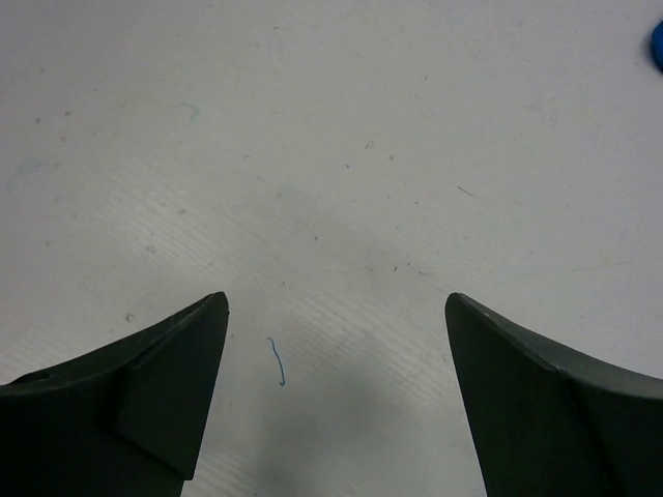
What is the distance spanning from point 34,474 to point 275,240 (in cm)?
16.3

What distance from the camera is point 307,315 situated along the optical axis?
0.681 ft

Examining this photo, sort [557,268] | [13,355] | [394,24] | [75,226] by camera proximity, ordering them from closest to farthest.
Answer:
[13,355]
[75,226]
[557,268]
[394,24]

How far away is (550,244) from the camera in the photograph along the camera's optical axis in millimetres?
237

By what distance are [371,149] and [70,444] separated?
0.687 feet

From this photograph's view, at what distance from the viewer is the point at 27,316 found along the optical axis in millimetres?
191

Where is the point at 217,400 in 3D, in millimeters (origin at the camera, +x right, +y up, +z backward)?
(-58, -68, -191)

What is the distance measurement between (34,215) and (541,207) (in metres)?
0.280

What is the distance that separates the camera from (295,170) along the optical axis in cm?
23.1

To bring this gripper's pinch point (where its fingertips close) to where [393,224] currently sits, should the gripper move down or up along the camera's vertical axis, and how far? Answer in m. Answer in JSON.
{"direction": "up", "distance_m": 0.035}

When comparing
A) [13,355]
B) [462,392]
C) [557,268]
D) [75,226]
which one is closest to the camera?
[462,392]

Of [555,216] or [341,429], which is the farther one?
[555,216]

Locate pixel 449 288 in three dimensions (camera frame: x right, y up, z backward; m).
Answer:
(0.059, -0.018, -0.221)

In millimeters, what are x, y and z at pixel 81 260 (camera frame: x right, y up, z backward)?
(-129, -3, -202)

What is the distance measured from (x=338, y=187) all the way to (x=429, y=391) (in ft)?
0.391

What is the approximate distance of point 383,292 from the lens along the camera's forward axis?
0.216 metres

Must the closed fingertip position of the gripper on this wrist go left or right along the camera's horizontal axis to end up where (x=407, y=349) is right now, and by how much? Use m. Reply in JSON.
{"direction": "right", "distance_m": 0.036}

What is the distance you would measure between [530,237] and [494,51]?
0.136 meters

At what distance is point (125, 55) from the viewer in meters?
0.240

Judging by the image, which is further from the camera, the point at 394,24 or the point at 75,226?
the point at 394,24

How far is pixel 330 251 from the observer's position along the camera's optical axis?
220 mm

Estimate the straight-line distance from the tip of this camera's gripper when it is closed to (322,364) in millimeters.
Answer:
64

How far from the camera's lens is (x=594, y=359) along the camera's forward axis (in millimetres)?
88

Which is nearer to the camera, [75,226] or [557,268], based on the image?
[75,226]

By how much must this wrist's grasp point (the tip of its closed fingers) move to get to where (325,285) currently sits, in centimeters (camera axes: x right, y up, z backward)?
(-0.6, 0.2, -6.4)

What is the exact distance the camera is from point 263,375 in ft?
0.644

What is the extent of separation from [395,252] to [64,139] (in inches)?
7.51
